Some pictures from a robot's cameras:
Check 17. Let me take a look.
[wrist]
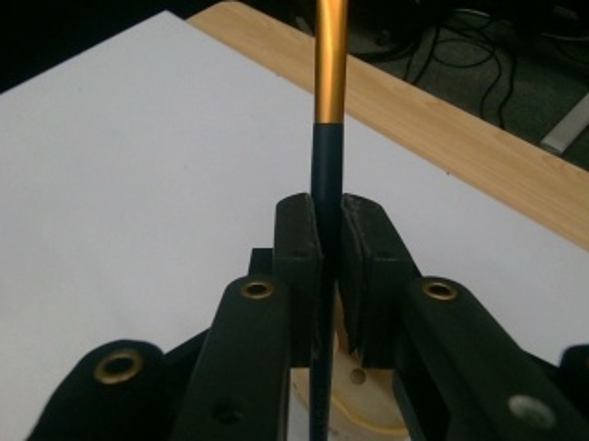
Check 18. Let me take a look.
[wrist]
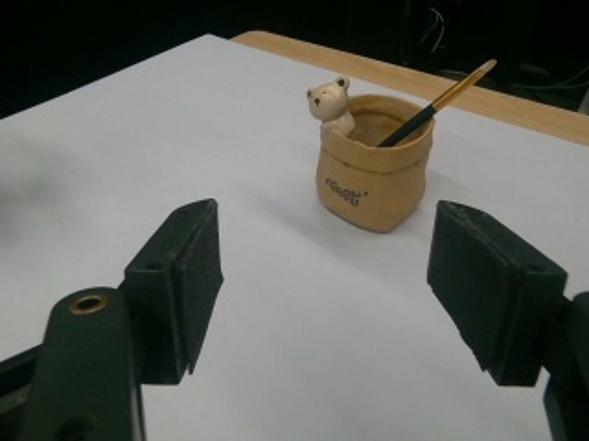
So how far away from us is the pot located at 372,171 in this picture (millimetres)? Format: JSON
{"answer_mm": 265}

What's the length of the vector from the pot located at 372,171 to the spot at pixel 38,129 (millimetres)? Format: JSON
{"answer_mm": 419}

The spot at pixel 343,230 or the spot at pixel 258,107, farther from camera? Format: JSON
{"answer": "spot at pixel 258,107"}

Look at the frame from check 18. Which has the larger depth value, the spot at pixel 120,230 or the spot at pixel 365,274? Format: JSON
{"answer": "spot at pixel 120,230"}

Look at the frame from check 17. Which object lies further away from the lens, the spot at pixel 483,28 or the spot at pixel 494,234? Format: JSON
{"answer": "spot at pixel 483,28"}

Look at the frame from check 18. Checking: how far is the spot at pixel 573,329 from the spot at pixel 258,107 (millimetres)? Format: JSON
{"answer_mm": 437}

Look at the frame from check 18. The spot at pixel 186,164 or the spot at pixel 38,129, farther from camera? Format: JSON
{"answer": "spot at pixel 38,129"}

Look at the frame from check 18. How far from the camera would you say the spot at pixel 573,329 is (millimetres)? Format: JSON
{"answer_mm": 66}

